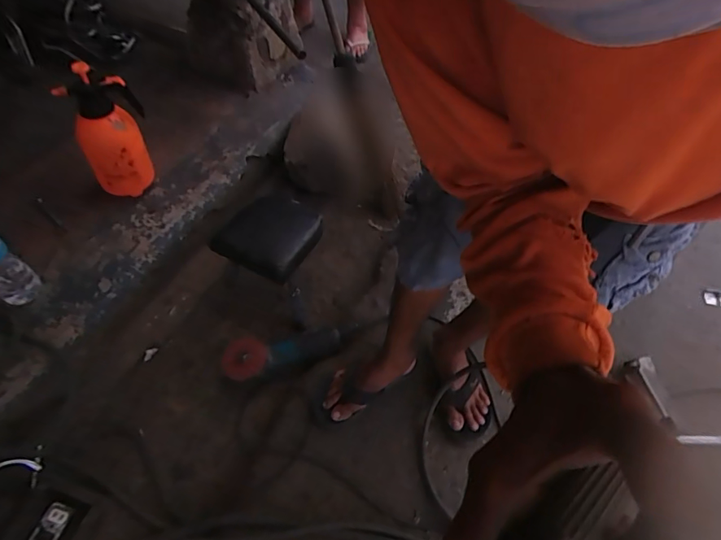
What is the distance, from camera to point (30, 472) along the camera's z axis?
87.9 cm

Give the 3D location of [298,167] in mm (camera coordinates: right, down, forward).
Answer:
(-192, -317, 1431)

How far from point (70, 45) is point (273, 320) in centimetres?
146.5

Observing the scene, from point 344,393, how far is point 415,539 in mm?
301

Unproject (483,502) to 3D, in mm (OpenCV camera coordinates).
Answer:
(57, 107, 213)

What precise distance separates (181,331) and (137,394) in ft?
0.59

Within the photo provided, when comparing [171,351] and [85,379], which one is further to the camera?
[171,351]

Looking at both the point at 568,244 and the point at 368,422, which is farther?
the point at 368,422

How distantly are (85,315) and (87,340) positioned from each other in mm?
59

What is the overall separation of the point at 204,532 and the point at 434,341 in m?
0.59

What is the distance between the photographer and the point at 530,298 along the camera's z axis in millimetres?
311

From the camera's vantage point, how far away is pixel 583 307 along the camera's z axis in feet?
0.93

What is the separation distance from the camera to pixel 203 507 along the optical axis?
90.7cm

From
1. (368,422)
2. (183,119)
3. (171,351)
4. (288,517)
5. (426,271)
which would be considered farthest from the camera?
(183,119)

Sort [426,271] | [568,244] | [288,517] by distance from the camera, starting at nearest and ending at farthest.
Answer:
[568,244], [426,271], [288,517]

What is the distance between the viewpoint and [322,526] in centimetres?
86.1

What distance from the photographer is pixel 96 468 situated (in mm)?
938

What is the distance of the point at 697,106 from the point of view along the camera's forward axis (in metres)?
0.20

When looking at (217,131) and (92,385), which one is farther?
(217,131)

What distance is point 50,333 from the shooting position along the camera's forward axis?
3.364ft

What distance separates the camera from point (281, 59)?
5.445ft

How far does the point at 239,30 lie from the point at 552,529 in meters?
1.61

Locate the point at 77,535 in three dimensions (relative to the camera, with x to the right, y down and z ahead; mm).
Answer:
(-513, 482, 843)
